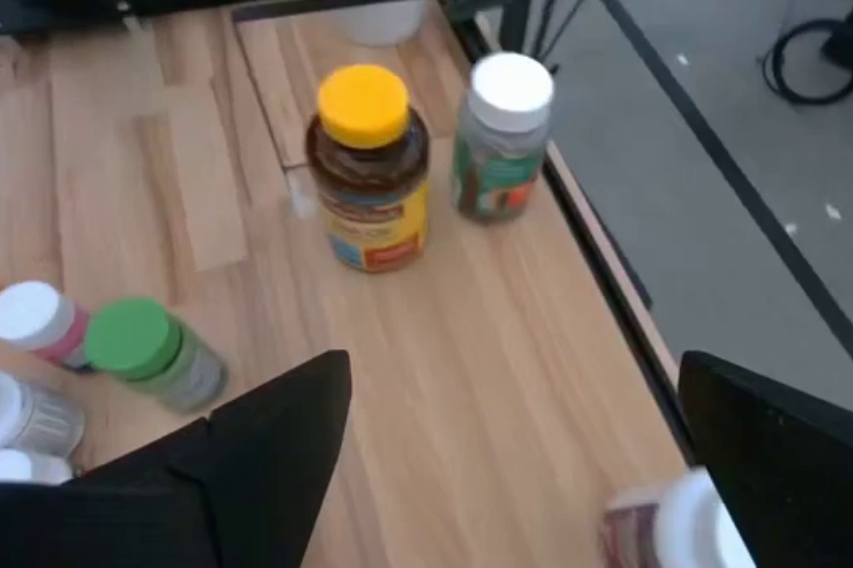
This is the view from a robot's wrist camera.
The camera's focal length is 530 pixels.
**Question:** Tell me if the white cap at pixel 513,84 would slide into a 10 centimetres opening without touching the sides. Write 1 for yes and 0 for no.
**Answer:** 1

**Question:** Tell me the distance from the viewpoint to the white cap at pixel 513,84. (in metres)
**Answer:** roughly 0.316 metres

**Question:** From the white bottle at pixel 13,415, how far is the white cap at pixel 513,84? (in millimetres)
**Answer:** roughly 344 millimetres

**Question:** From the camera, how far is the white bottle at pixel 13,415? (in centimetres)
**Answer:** roughly 29.4 centimetres

